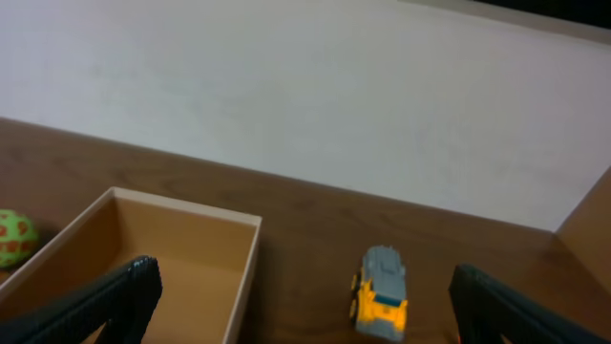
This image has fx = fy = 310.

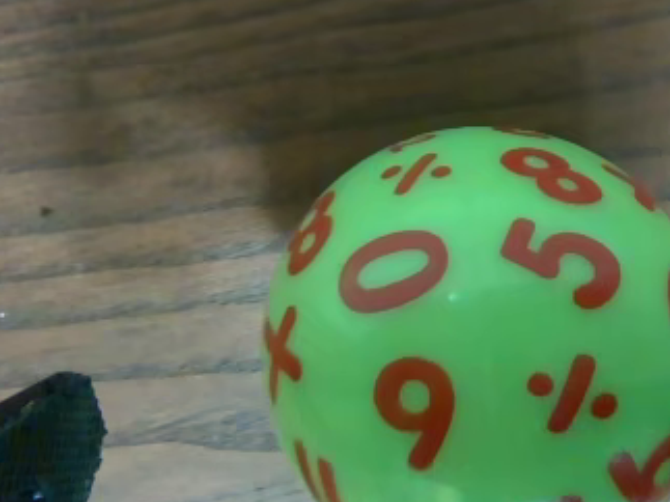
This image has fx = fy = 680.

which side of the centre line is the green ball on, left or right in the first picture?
Left.
